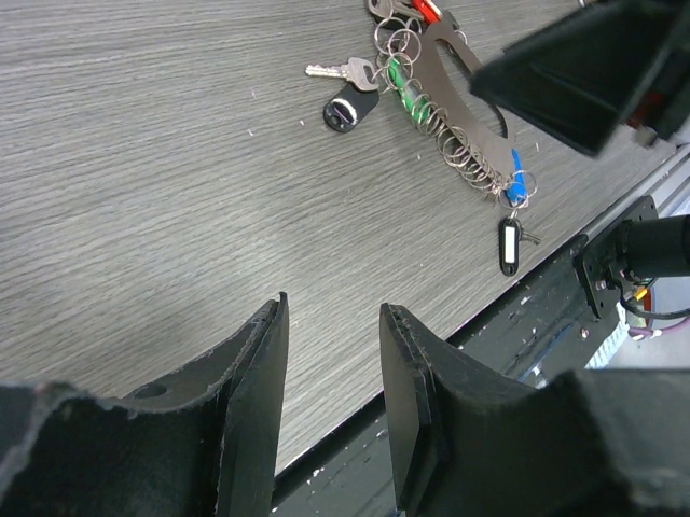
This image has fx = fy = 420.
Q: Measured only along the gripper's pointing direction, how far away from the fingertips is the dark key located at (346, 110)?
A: Roughly 16.2 centimeters
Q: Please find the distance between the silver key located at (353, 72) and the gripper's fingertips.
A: Roughly 19.0 centimeters
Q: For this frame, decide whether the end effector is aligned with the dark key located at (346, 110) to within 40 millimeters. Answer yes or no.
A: Yes
